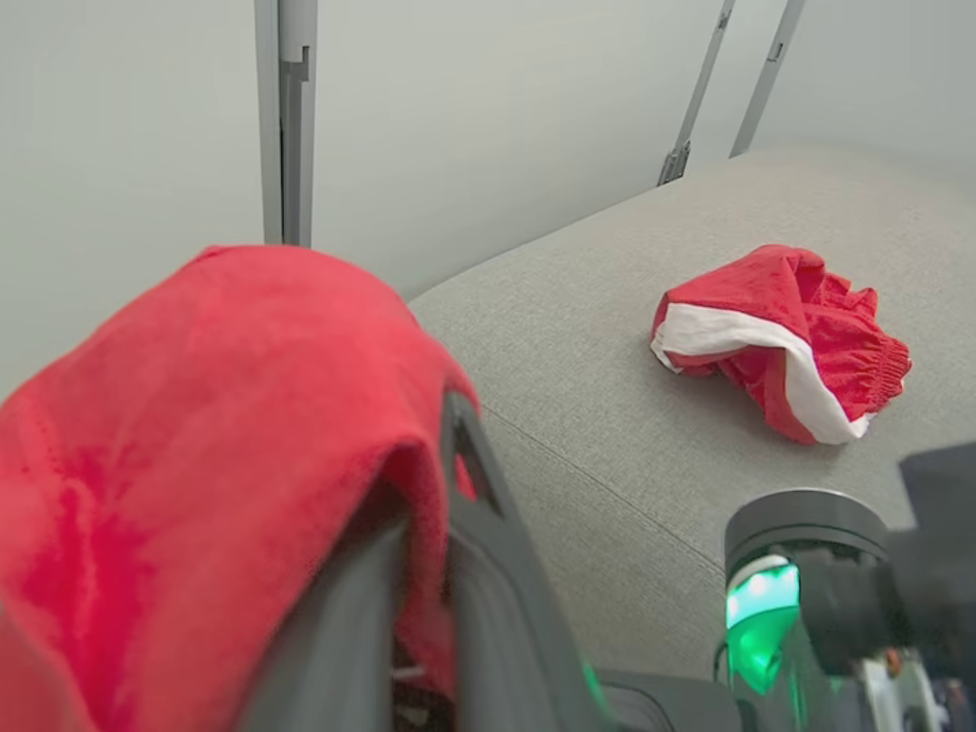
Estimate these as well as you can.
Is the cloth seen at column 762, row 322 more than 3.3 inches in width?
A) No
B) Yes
B
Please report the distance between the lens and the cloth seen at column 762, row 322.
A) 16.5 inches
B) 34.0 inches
A
